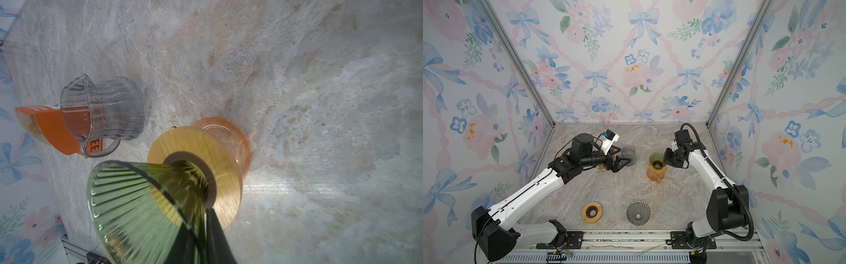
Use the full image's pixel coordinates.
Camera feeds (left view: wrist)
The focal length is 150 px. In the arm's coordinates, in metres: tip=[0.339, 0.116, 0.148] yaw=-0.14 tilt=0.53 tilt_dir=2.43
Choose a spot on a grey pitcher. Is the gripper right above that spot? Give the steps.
Grey pitcher: at (103, 109)
Going straight down, the gripper lands at: (217, 187)
Gap right in the image ≈ -0.178 m
Gap up in the image ≈ 0.057 m
Image right, in the arm's axes = (cos(yaw), sin(yaw)) = (cos(-0.14), sin(-0.14)) = (0.990, -0.140)
Image up, in the arm's axes = (-sin(yaw), cos(yaw)) = (0.140, 0.990)
Move = gap right × image right + gap up × image up = -0.178 × (0.990, -0.140) + 0.057 × (0.140, 0.990) = (-0.168, 0.081) m
New position = tip + move = (0.339, 0.116) + (-0.168, 0.081) = (0.171, 0.197) m
Length of the move = √((-0.168)² + 0.081²) = 0.187 m
Lined up (within 0.02 m)? 0.187 ≥ 0.02, so no
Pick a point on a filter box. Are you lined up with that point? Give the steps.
Filter box: at (50, 130)
Going straight down, the gripper lands at: (217, 187)
Gap right in the image ≈ -0.299 m
Gap up in the image ≈ 0.022 m
Image right, in the arm's axes = (cos(yaw), sin(yaw)) = (cos(-0.14), sin(-0.14)) = (0.990, -0.140)
Image up, in the arm's axes = (-sin(yaw), cos(yaw)) = (0.140, 0.990)
Move = gap right × image right + gap up × image up = -0.299 × (0.990, -0.140) + 0.022 × (0.140, 0.990) = (-0.293, 0.064) m
New position = tip + move = (0.339, 0.116) + (-0.293, 0.064) = (0.046, 0.180) m
Length of the move = √((-0.293)² + 0.064²) = 0.300 m
Lined up (within 0.02 m)? 0.300 ≥ 0.02, so no
